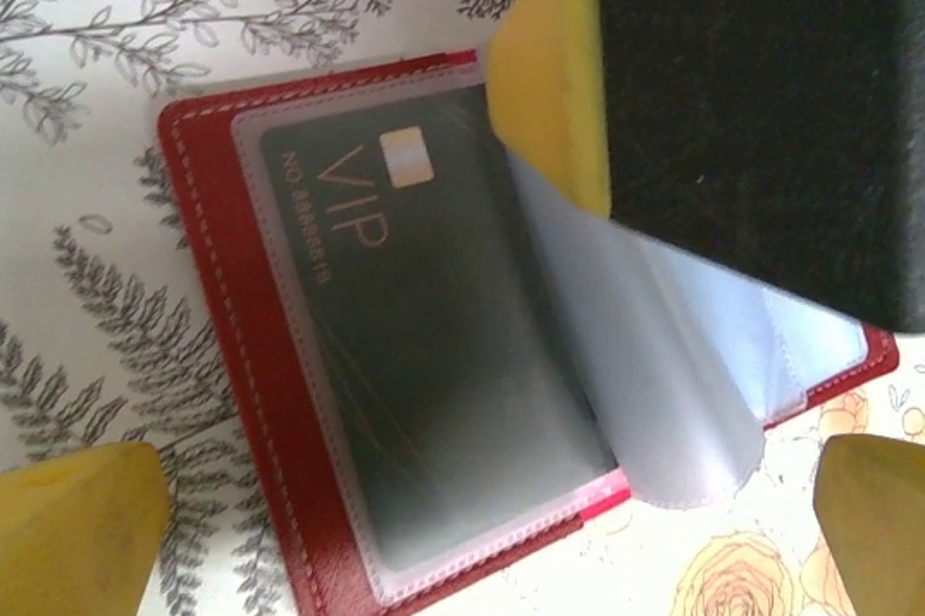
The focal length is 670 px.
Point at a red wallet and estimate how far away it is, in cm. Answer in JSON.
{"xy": [341, 601], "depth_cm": 12.6}
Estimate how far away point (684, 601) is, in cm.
15.5
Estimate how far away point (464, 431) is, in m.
0.13
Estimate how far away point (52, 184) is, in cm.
11.7
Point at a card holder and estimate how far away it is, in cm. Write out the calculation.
Position in the image: (376, 549)
Opposite edges: (348, 71), (493, 570)
Size in the image = √((493 − 348)² + (570 − 71)²) = 520 px
Actual size ≈ 10.6 cm
Depth = focal length × actual size / size in the image = 670 × 10.6 / 520 = 13.7 cm
